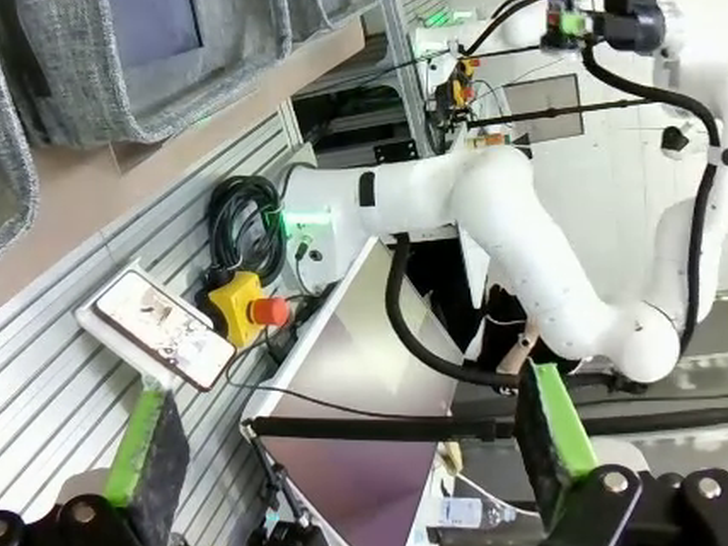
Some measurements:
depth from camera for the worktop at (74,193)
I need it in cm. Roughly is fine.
41 centimetres.
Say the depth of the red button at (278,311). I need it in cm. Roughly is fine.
78 centimetres.
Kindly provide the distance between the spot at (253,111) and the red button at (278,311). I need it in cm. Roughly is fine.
25 centimetres.
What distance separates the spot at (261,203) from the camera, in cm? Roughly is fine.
89 centimetres.
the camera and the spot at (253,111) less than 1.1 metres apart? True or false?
True.
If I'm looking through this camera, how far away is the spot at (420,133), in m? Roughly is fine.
1.96 metres.
